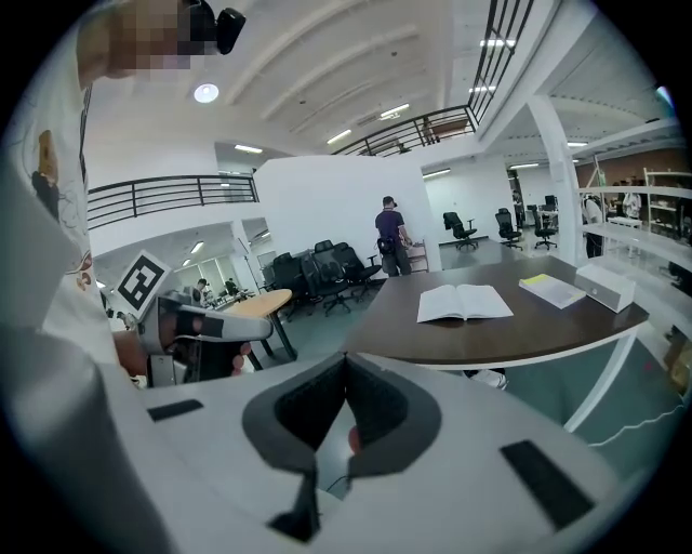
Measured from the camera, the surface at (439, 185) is 4.5 m away.
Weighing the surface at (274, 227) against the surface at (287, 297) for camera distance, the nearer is the surface at (287, 297).
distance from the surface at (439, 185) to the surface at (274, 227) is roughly 5.3 m
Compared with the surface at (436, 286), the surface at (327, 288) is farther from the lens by 1.8 m.
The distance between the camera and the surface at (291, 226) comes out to 4.0 m.
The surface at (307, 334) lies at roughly 2.3 m from the camera.
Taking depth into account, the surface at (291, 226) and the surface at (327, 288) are 2.2 m apart.
